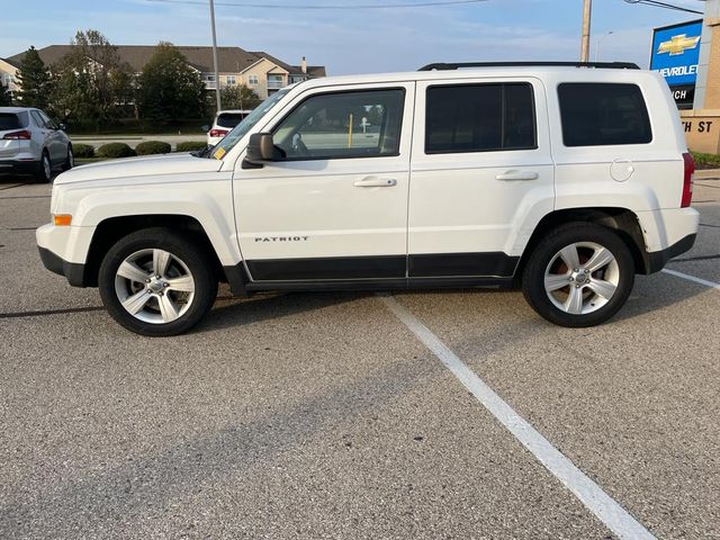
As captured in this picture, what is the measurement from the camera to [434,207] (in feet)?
14.5

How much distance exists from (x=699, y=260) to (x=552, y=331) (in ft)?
10.4

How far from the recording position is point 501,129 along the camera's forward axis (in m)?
4.47

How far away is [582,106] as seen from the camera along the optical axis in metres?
4.53

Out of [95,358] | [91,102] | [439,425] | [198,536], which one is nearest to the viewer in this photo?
[198,536]

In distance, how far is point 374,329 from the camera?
4.80 metres

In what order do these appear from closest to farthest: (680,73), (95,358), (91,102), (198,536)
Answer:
(198,536) < (95,358) < (680,73) < (91,102)

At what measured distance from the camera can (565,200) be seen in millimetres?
4469

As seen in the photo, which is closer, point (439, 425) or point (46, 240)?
point (439, 425)

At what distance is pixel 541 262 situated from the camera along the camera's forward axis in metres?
4.60

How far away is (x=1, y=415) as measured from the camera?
348cm

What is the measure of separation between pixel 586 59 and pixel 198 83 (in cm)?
5980

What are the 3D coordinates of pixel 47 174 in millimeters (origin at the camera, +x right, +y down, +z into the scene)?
(-7306, -2225, 14289)

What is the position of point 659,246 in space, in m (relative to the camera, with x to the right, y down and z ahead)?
(2.28, -0.18, 4.63)

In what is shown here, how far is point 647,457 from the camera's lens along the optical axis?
9.90 ft

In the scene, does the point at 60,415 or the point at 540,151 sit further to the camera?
the point at 540,151

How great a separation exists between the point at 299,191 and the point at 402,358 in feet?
4.53

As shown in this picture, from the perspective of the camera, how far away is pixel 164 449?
3139 millimetres

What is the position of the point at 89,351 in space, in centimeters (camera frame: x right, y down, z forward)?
(-196, 59, 441)

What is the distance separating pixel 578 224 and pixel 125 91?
68.0m

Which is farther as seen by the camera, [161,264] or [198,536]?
[161,264]

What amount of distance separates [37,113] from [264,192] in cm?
1276

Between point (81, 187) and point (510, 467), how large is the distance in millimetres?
3469
